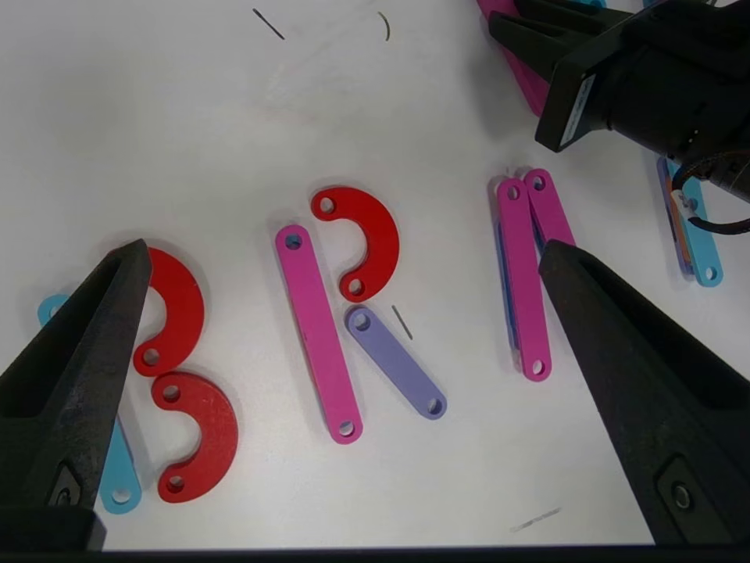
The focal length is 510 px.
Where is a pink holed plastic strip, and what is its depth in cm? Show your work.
Pixel: (295, 252)
Opposite edges: (288, 226), (349, 443)
Size in pixels = sqrt((349 - 288)^2 + (443 - 226)^2) = 225 px
True size ≈ 13.1 cm
Distance = focal length * true size / size in pixels = 510 * 13.1 / 225 = 29.7 cm
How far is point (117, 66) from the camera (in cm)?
27.0
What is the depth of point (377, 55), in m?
0.303
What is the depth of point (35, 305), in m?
0.263
